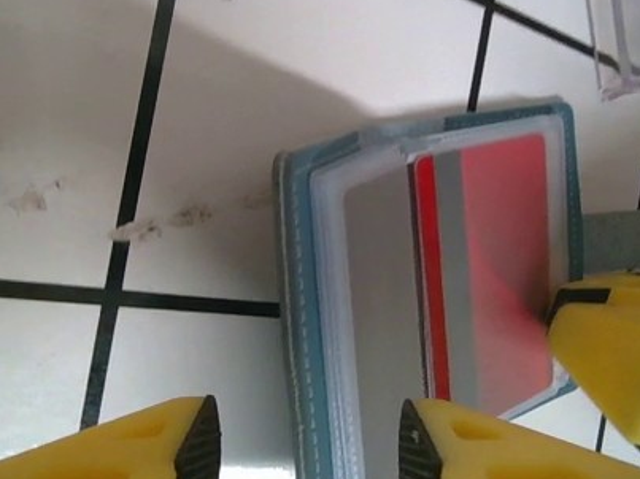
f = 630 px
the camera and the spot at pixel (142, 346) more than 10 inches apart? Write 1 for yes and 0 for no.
0
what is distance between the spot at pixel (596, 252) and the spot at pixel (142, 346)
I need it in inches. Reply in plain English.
Taking depth into account, the spot at pixel (596, 252) and the spot at pixel (142, 346) are 6.2 inches apart.
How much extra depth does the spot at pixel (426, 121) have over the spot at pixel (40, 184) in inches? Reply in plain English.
The range offset of the spot at pixel (426, 121) beyond the spot at pixel (40, 184) is 2.0 inches.
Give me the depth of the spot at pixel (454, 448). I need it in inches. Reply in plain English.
The range from the camera to the spot at pixel (454, 448) is 3.0 inches.
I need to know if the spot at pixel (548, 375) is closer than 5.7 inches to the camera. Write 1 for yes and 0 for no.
0
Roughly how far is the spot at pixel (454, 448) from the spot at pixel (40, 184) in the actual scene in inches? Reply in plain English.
The distance separating the spot at pixel (454, 448) and the spot at pixel (40, 184) is roughly 3.9 inches.
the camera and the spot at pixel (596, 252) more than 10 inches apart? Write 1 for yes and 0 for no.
0
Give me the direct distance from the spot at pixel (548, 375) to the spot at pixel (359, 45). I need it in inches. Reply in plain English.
The direct distance between the spot at pixel (548, 375) and the spot at pixel (359, 45) works out to 4.9 inches.
